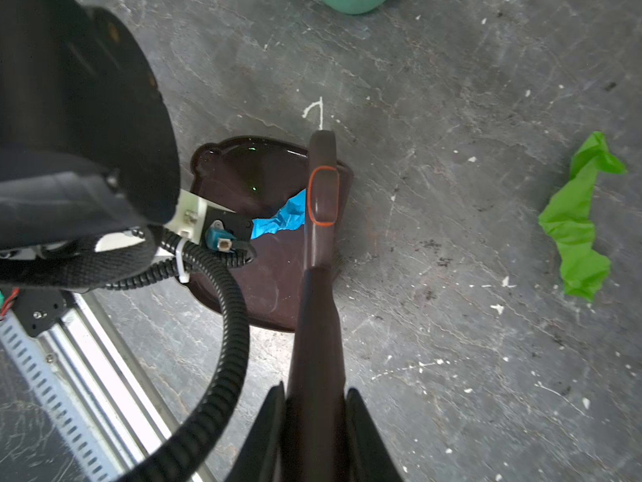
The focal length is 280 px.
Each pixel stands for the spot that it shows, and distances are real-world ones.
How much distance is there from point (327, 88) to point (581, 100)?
0.734ft

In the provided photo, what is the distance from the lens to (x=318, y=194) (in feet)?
0.49

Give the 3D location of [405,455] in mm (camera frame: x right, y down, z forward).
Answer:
(85, 205, 281)

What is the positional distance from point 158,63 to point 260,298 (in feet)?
0.86

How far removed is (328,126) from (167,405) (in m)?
0.34

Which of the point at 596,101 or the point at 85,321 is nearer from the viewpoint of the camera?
the point at 596,101

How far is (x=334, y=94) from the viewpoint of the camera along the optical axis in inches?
10.77

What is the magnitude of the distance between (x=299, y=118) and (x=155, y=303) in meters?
0.25

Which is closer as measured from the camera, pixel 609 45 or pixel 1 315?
pixel 609 45

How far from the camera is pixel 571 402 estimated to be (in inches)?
10.30

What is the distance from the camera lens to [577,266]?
242 millimetres

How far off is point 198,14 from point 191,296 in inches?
11.06

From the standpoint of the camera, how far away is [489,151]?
259 mm

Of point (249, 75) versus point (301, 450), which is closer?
point (301, 450)

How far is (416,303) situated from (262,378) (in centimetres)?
17.9

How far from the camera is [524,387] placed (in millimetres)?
266

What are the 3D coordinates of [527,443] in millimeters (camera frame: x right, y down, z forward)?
(198, 181, 267)

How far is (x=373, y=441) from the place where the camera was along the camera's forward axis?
6.7 centimetres

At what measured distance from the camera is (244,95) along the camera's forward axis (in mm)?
284

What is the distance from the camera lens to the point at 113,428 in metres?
0.32

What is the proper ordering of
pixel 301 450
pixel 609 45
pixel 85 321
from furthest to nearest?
pixel 85 321 > pixel 609 45 > pixel 301 450

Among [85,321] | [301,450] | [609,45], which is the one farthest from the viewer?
[85,321]

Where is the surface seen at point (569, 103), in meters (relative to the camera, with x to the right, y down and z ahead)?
(0.217, -0.112, 0.249)
